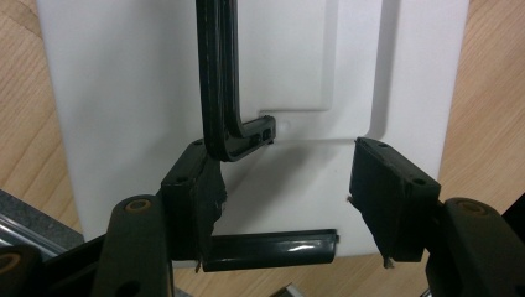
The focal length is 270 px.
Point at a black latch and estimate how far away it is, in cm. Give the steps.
Location: (271, 248)
Endpoints: (269, 233), (272, 268)
Size in pixels = √((272 − 269)² + (268 − 233)²) = 35 px
Actual size ≈ 1.9 cm
Depth = focal length × actual size ÷ size in pixels = 270 × 1.9 ÷ 35 = 14.7 cm
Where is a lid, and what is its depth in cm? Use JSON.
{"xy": [124, 92], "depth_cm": 11.4}
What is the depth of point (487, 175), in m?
0.167
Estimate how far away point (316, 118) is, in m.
0.127
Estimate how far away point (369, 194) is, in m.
0.089
